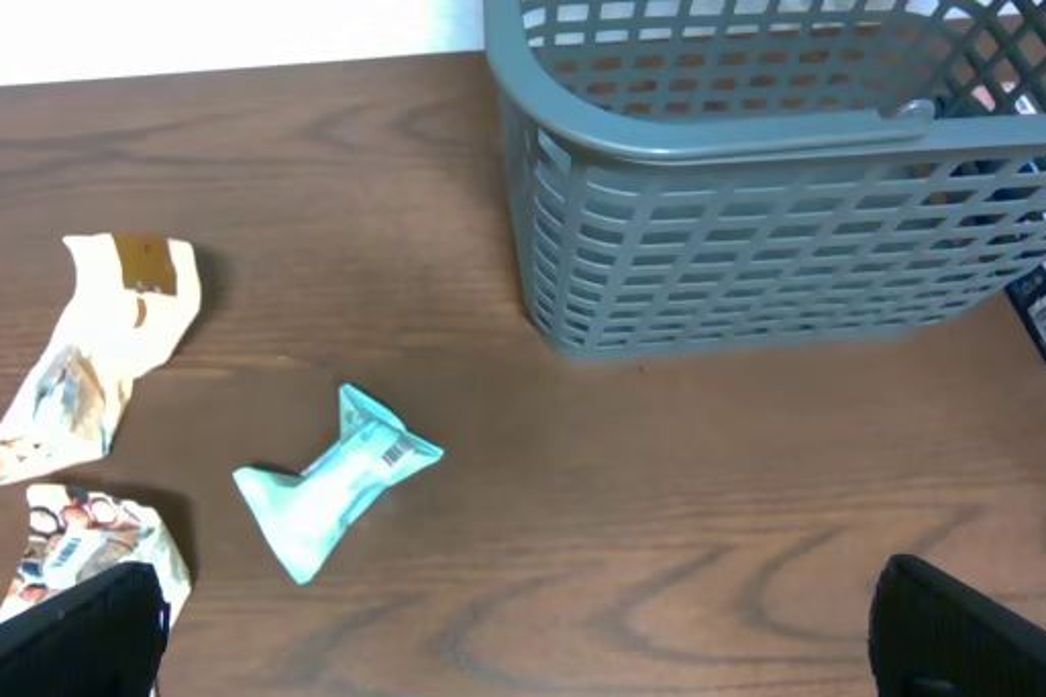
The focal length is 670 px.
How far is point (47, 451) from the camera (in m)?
0.44
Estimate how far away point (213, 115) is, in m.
0.63
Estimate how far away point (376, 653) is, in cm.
42.3
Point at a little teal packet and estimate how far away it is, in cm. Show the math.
Location: (337, 484)
Opposite edges: (263, 535), (394, 412)
Size in the image = √((394 − 263)² + (535 − 412)²) = 180 px
True size ≈ 11.8 cm
Depth = focal length × true size / size in the image = 670 × 11.8 / 180 = 43.9 cm
